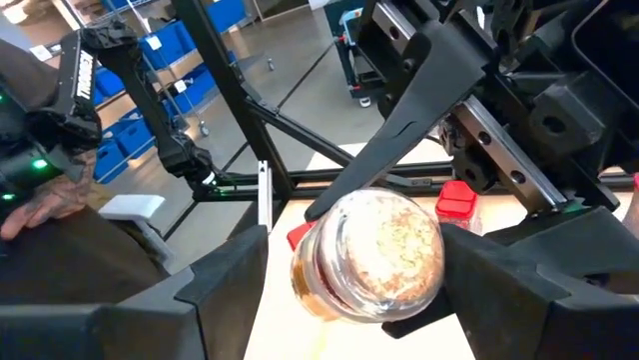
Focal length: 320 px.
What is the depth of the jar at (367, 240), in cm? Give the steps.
True size ≈ 3.8 cm
Edge pixels: (367, 189), (367, 322)
Size in pixels = 322 − 189 = 133 px
Depth = focal length × true size ÷ size in pixels = 320 × 3.8 ÷ 133 = 9.1 cm
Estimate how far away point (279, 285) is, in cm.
51.7
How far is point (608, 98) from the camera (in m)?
0.108
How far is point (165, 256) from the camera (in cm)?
123.6
